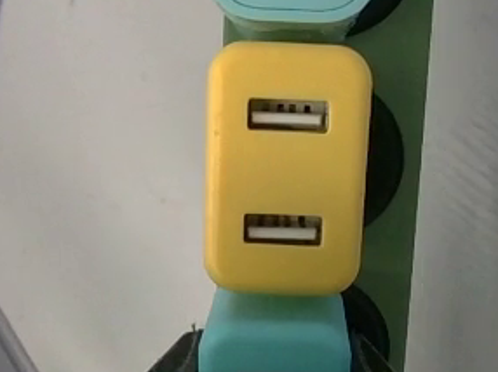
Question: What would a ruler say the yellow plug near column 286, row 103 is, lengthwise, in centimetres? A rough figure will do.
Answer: 4 cm

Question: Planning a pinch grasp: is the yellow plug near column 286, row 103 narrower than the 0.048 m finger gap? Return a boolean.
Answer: true

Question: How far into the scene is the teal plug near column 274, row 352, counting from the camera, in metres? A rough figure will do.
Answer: 0.11 m

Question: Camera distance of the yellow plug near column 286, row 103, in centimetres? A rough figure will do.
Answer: 10 cm

